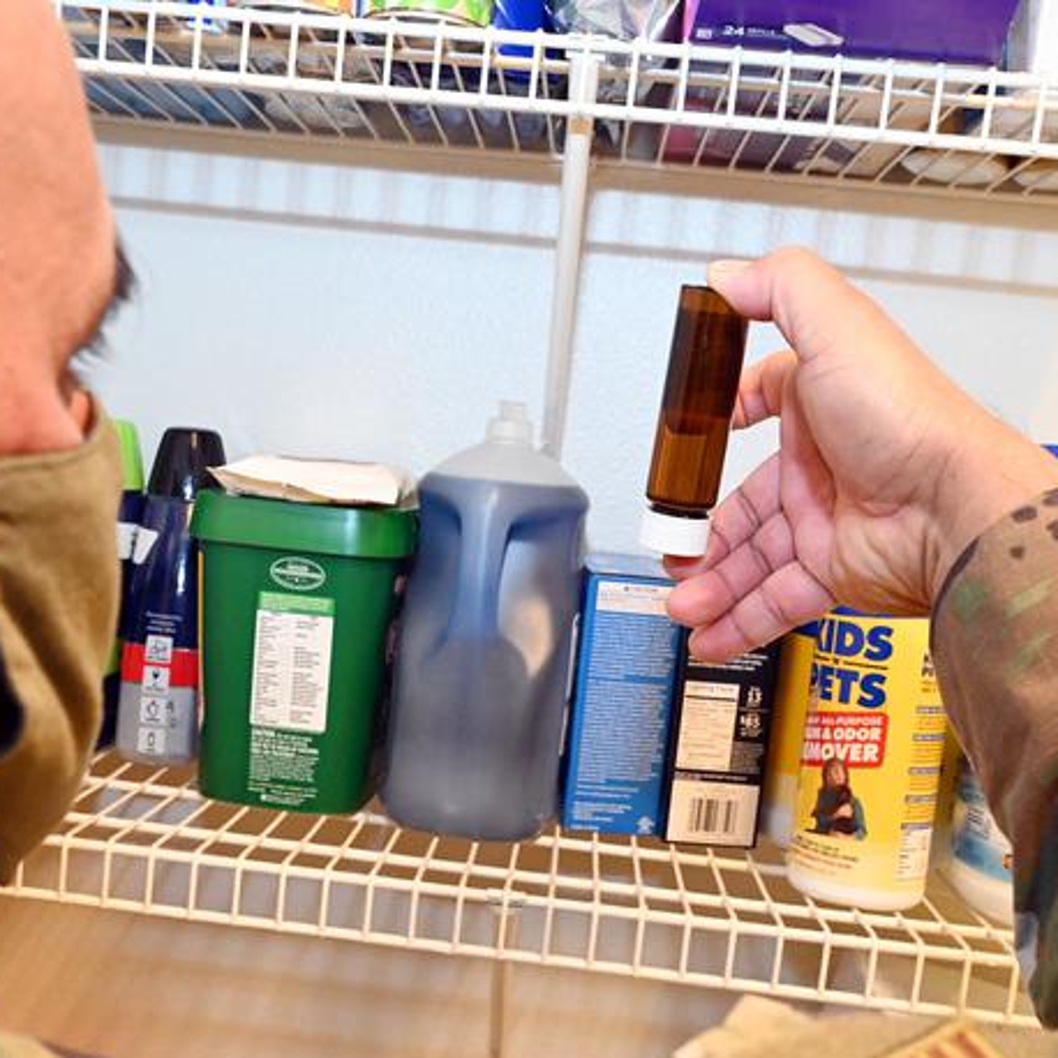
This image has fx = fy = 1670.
how long the blue detergent box in real life
(in cm) Use a full sentence.

At its longest, the blue detergent box measures roughly 17.8 cm.

how wide would u say the green plastic container is
(in cm) Use a full sentence.

The physical width of the green plastic container comes out to 12.1 cm.

Width of the blue detergent box please. (in cm) Use a full sentence.

For the blue detergent box, the width is 6.4 cm.

